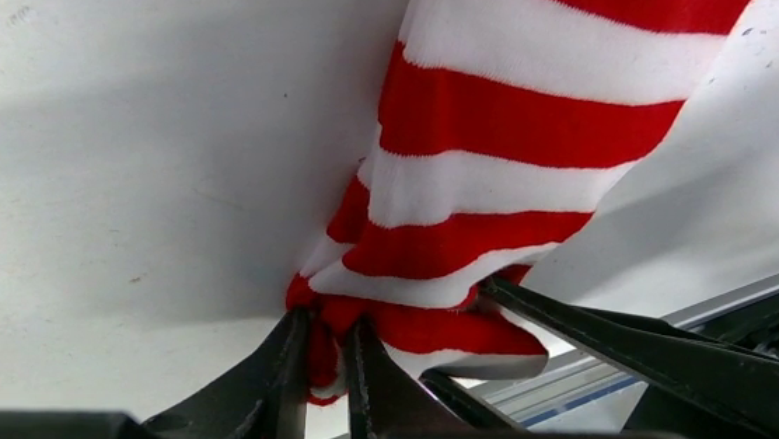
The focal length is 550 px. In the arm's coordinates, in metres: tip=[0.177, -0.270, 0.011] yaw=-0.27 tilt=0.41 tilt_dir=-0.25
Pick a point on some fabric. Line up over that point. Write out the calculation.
Fabric: at (558, 39)
Going straight down, the gripper lands at: (330, 322)
Offset right in the picture ≈ 0.045 m
Offset up in the picture ≈ 0.075 m
Picture right, in the arm's axes = (cos(yaw), sin(yaw)) = (cos(-0.27), sin(-0.27)) = (0.964, -0.267)
Picture up, in the arm's axes = (-sin(yaw), cos(yaw)) = (0.267, 0.964)
Move = offset right × picture right + offset up × picture up = 0.045 × (0.964, -0.267) + 0.075 × (0.267, 0.964) = (0.063, 0.060) m
Target = tip + move = (0.177, -0.270) + (0.063, 0.060) = (0.240, -0.210) m
Distance to move = √(0.063² + 0.060²) = 0.087 m
Lined up to begin with (within 0.02 m)? 0.087 ≥ 0.02, so no
